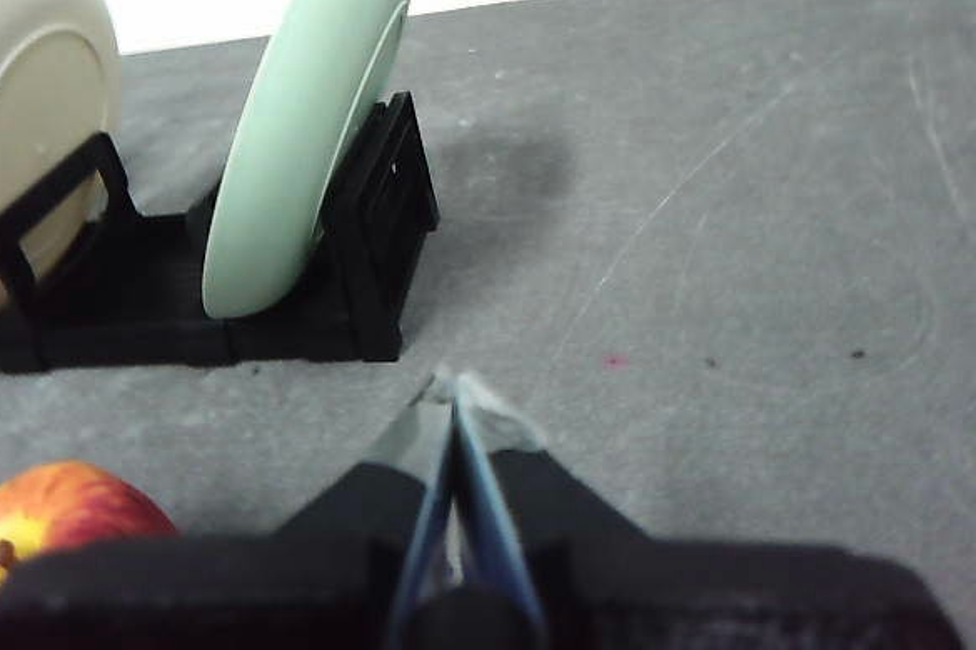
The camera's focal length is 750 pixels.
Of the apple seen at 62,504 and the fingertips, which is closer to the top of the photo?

The fingertips are nearer the top of the photo than the apple seen at 62,504.

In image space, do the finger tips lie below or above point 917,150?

In the picture, the finger tips are below point 917,150.

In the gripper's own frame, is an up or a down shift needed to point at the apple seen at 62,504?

For pointing at the apple seen at 62,504, the required vertical shift in the tool frame is down.

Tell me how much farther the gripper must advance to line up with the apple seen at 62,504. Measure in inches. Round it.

For the fingertips to be even with the apple seen at 62,504, the arm must advance 2 inches.

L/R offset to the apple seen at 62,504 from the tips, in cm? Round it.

The side offset from the fingertips to the apple seen at 62,504 works out to 11 centimeters left.

